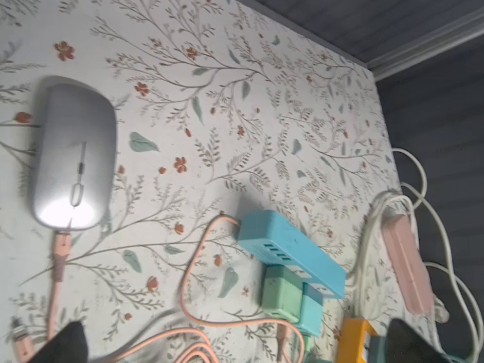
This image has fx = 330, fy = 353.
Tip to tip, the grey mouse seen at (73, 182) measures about 11 cm.
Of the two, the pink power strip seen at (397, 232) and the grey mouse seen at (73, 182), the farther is the pink power strip.
